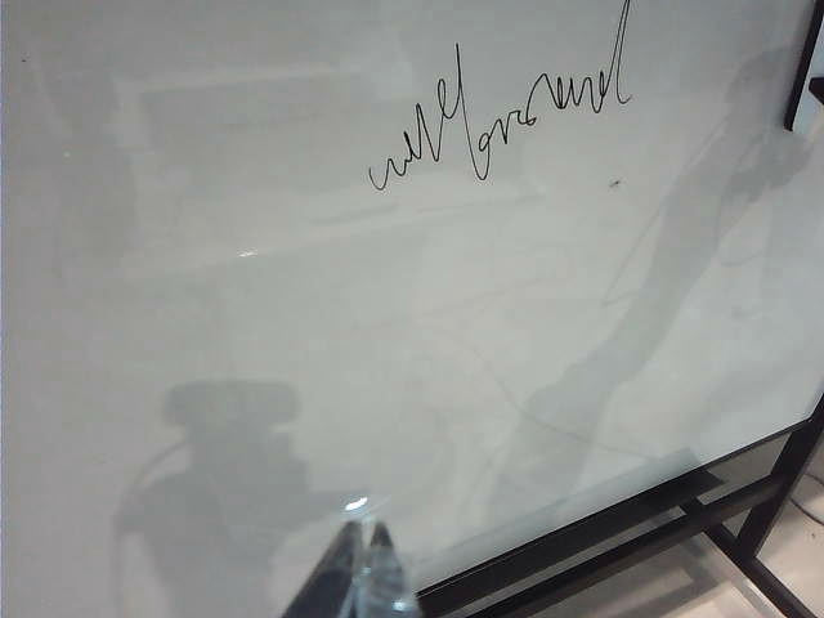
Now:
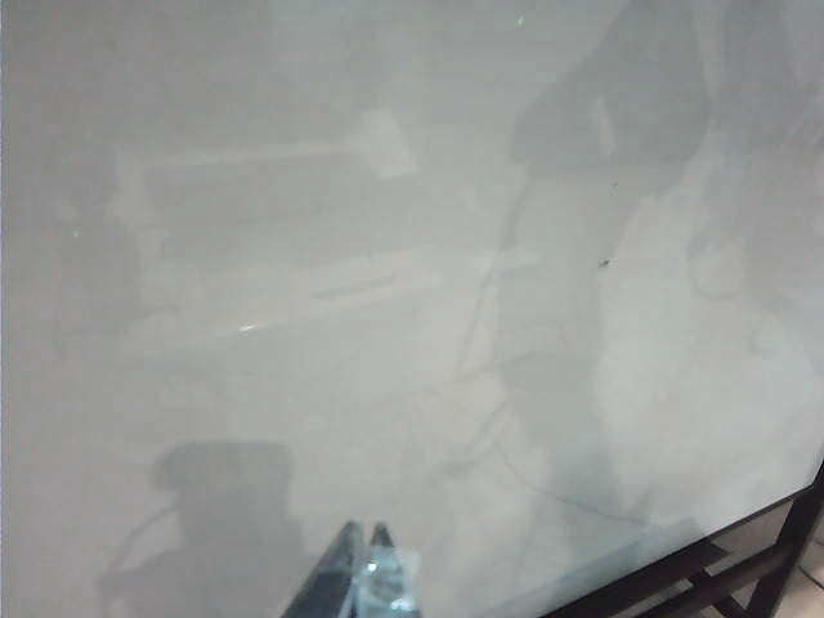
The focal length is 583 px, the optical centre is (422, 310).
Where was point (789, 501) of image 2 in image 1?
[787, 433]
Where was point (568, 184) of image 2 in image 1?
[577, 106]
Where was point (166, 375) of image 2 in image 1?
[167, 301]
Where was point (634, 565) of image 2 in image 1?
[629, 493]
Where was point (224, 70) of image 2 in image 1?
out of view
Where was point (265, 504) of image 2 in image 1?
[270, 429]
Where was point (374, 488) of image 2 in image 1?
[376, 416]
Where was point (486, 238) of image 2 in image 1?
[490, 164]
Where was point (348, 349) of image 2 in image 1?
[349, 278]
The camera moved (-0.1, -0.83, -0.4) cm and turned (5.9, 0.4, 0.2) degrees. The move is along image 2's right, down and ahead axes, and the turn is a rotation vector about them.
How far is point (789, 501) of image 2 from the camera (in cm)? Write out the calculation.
Same point in image 1: (787, 433)
Lens distortion: small
With the camera's turn undone = (787, 433) rotated by (-5.9, -0.4, -0.2) degrees = (792, 495)
Shift in y = 495 - 501 = -6 px, too small to triangulate
Depth by eye ≈ 83.6 cm
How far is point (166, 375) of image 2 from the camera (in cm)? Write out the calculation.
Same point in image 1: (167, 301)
Lens distortion: small
With the camera's turn undone = (167, 301) rotated by (-5.9, -0.4, -0.2) degrees = (161, 362)
Shift in y = 362 - 375 = -13 px
Pixels from centre = 362 - 310 = 52 px
Depth = (focal length * move down - pixels from centre * move ahead) / shift = (583 * (-0.83) - 52 * (-0.4)) / (-13) = (-483.89 - (-20.8)) / (-13) = -463.09 / (-13) = 35.6 cm
